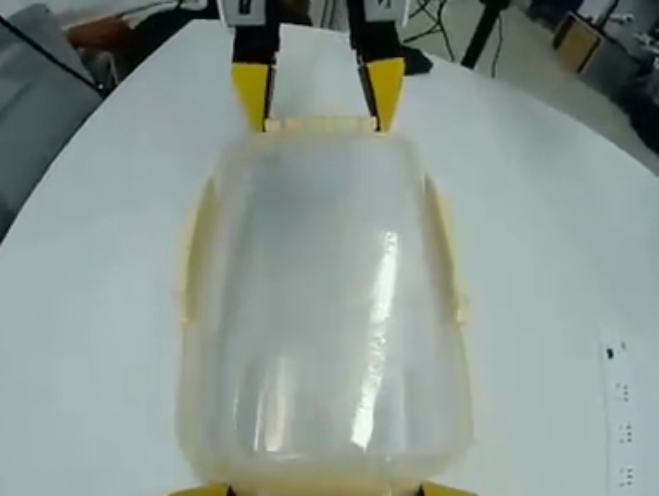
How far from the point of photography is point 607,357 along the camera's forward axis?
27.3cm

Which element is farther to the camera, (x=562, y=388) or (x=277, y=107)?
(x=277, y=107)

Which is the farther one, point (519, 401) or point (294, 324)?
point (519, 401)

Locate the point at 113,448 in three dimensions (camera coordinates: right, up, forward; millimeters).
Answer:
(-133, -117, 171)

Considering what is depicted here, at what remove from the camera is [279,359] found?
180 millimetres

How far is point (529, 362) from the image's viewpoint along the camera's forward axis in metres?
0.255

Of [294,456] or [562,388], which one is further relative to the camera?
[562,388]

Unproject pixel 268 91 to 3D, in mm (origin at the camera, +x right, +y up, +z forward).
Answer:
(-33, 89, 190)

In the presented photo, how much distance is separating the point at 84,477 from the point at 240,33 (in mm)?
276

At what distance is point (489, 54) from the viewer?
8.835ft

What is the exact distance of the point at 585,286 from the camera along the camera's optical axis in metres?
0.318

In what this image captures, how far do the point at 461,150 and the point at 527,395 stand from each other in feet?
0.905

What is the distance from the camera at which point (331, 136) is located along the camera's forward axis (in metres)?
0.194

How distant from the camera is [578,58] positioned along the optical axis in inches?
135.56

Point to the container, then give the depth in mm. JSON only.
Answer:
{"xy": [320, 324], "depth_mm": 194}

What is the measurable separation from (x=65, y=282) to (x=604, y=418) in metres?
0.470

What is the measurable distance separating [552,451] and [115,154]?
1.536 ft

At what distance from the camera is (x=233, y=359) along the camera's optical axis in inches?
7.01
